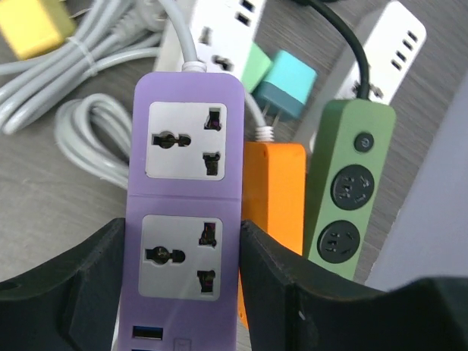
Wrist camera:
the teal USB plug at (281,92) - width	1.7 in
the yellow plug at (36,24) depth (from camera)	8.6 in
